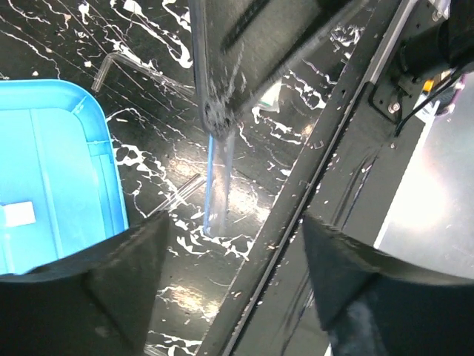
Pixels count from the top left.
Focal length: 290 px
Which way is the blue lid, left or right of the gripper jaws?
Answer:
left
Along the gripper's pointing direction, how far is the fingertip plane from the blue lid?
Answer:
0.083 m
